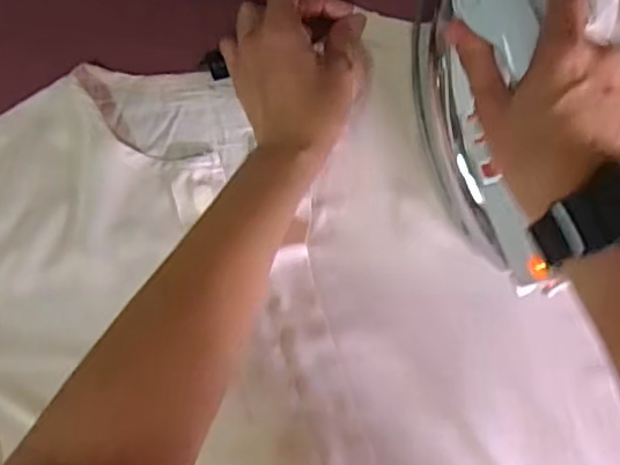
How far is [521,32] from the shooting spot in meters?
0.369

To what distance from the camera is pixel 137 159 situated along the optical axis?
0.493 metres

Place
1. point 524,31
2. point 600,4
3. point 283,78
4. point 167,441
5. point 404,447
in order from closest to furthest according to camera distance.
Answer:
point 167,441 → point 524,31 → point 283,78 → point 600,4 → point 404,447

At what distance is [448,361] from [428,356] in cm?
1.4

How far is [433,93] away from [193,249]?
7.76 inches

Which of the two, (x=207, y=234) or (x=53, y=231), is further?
(x=53, y=231)

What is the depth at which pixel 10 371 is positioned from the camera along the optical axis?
1.682 feet

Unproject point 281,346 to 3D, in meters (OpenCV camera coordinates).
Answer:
(-0.021, 0.082, 0.502)

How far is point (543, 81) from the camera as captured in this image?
344 millimetres

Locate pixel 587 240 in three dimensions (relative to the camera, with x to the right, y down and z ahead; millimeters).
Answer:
(129, 3, 327)

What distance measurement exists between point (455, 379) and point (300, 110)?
0.230 metres

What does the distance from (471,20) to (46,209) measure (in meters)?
0.329

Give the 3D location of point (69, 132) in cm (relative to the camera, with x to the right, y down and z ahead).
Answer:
(-17.7, -7.4, 49.2)

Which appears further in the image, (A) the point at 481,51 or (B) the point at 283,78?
(B) the point at 283,78

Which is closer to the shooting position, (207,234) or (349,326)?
(207,234)

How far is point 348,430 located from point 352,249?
13.3cm

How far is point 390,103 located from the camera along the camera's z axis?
1.615 ft

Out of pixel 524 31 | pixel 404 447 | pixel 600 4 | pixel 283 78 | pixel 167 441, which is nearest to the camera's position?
pixel 167 441

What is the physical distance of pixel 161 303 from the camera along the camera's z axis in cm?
36.0

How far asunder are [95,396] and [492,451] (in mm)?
309

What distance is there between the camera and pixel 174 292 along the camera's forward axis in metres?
0.364

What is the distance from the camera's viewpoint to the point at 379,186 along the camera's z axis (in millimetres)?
496

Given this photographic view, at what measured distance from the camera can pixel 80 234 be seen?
1.643 feet
